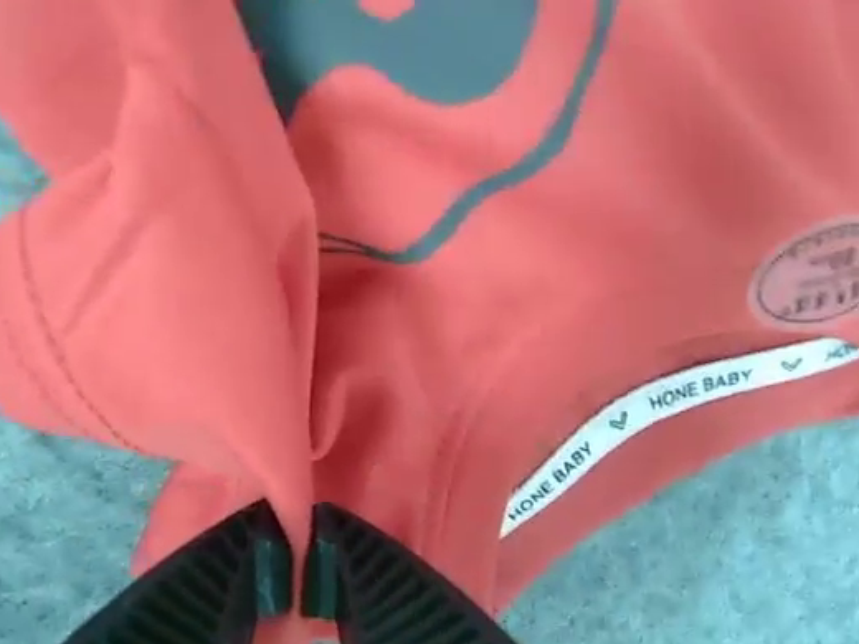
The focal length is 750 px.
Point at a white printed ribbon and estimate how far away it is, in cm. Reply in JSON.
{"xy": [633, 423], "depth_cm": 17.7}
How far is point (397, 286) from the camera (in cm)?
16.0
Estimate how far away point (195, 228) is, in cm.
12.9
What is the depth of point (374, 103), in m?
0.147
